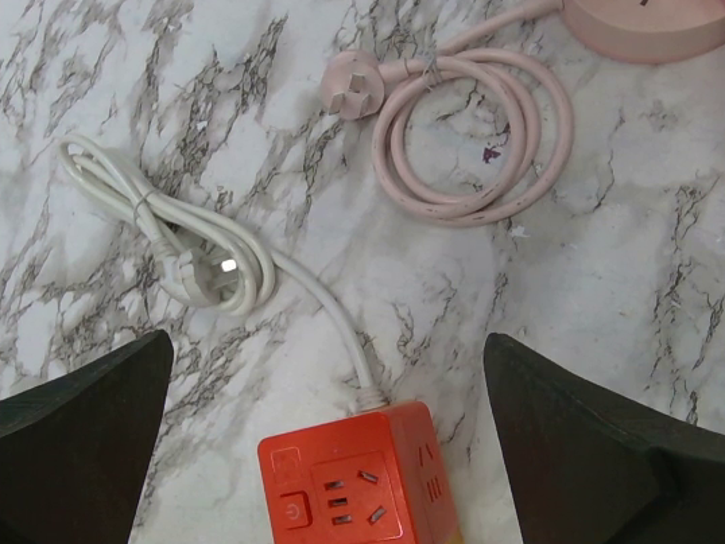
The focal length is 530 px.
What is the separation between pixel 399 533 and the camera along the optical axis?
0.188m

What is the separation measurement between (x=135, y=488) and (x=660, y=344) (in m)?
0.232

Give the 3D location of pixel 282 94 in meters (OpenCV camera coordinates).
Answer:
(-0.052, -0.114, 0.341)

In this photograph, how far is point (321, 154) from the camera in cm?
32.5

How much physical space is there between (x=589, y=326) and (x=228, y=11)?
0.312 metres

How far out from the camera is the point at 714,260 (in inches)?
9.69

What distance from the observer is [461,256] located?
0.941 ft

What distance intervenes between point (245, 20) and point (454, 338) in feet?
0.842

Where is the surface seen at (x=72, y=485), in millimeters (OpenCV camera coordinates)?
(-54, 39, 95)

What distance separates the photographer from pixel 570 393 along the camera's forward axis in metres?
0.099

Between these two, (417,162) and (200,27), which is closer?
(417,162)

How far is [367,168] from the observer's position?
31.3 centimetres

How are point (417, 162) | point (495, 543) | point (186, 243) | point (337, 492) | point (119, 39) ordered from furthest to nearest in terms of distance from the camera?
point (119, 39) > point (186, 243) > point (417, 162) > point (495, 543) > point (337, 492)

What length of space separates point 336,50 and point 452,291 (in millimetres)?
170

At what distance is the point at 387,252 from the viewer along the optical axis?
0.989ft

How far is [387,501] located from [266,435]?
0.454 feet

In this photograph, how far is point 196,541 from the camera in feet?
1.043

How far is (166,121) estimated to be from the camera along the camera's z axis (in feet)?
1.221

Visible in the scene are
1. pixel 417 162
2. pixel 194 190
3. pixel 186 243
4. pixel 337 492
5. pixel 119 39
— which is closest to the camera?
pixel 337 492

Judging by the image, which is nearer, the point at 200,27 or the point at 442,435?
the point at 442,435

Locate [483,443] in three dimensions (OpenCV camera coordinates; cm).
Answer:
(6.1, 8.8, 26.9)

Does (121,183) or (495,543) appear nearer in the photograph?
(495,543)

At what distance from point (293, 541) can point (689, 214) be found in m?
0.230
